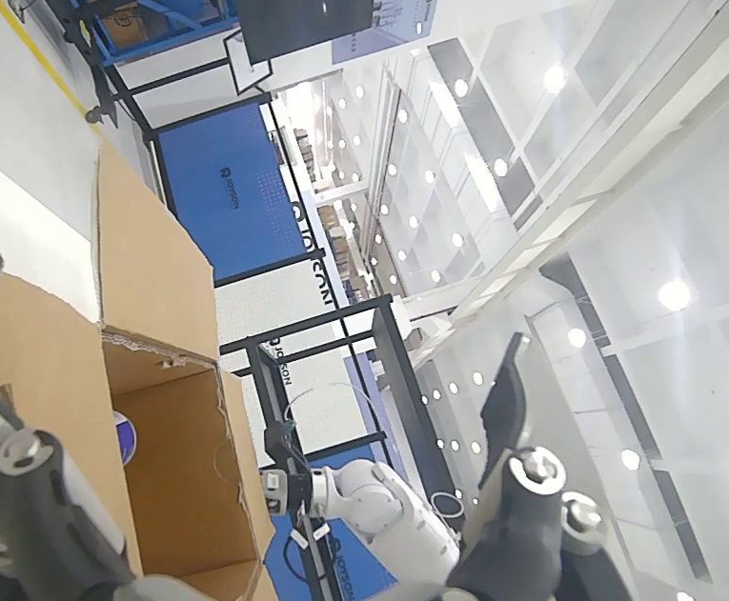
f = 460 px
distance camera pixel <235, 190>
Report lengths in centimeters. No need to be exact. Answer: Looks like 342 cm.
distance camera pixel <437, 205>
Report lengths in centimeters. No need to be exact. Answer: Looks like 602 cm.
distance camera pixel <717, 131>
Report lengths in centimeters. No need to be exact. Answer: Looks like 459 cm.
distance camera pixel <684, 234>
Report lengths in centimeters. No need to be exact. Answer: Looks like 476 cm.
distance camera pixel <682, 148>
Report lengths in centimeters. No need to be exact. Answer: Looks like 482 cm.
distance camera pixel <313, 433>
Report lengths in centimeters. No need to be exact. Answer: Looks like 307 cm.
